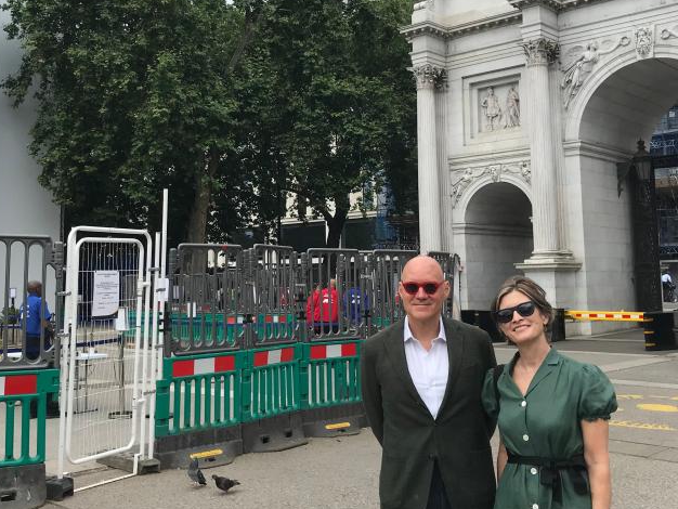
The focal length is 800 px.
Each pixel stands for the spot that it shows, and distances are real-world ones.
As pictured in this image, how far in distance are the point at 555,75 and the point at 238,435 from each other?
20.6 metres

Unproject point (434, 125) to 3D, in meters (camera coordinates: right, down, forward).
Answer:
(3.40, -4.62, 28.48)

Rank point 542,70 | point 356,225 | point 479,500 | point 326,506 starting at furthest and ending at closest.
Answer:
point 356,225 → point 542,70 → point 326,506 → point 479,500

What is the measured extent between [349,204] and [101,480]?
90.4 feet

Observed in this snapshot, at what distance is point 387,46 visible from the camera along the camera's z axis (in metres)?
34.8

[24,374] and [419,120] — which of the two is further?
[419,120]

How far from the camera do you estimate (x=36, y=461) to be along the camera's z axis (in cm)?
673

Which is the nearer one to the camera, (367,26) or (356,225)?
(367,26)

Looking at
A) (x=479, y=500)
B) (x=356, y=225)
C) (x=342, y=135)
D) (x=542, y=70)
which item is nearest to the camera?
(x=479, y=500)

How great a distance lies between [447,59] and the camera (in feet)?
93.7

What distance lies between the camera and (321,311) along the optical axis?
394 inches

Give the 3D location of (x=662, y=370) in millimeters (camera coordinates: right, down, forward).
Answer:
(6111, 2183, 15699)

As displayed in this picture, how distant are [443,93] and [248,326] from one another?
21414 millimetres

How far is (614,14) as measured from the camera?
24703mm

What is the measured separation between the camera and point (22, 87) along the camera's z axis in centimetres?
2998

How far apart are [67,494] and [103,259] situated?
230 cm

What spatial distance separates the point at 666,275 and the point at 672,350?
2930 cm

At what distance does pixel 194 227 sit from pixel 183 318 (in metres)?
23.3

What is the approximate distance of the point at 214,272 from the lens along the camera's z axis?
8.82 meters

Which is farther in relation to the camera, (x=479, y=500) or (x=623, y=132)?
(x=623, y=132)

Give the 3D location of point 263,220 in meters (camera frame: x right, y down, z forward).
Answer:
(-3.50, -1.59, 36.97)

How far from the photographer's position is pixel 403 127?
1357 inches

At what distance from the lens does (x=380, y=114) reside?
32.2 m
